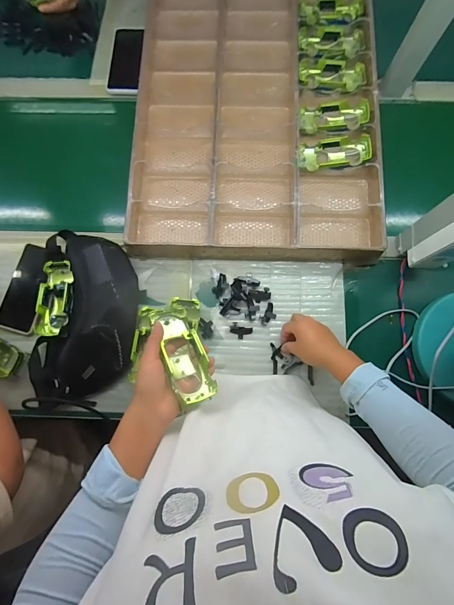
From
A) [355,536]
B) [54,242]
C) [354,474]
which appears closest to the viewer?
[355,536]

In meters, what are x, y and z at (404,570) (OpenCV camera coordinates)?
(0.091, 0.138, 0.162)

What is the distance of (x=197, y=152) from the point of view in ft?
2.032

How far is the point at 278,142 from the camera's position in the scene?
617mm

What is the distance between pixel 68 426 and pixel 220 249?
498 millimetres

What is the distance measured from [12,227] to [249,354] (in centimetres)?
62.6

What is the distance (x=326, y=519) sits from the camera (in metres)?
0.187

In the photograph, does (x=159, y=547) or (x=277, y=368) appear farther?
(x=277, y=368)

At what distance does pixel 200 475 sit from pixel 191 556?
78mm

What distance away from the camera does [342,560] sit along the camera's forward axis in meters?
0.169

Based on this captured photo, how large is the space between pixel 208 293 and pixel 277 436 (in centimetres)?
33.2

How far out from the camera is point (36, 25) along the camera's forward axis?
0.684m

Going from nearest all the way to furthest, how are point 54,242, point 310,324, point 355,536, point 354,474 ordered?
point 355,536 → point 354,474 → point 310,324 → point 54,242

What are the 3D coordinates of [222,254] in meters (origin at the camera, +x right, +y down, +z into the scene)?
(-0.007, -0.087, 0.572)

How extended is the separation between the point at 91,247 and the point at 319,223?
1.372 ft

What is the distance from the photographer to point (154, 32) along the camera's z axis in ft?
2.238

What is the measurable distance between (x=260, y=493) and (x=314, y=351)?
301 mm

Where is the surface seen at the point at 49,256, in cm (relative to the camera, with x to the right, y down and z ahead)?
(-32.4, -8.4, 57.6)

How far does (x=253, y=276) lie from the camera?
22.87 inches

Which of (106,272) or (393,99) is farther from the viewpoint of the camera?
(393,99)

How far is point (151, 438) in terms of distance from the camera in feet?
1.161

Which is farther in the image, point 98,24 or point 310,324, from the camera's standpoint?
point 98,24

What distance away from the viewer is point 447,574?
0.526 feet
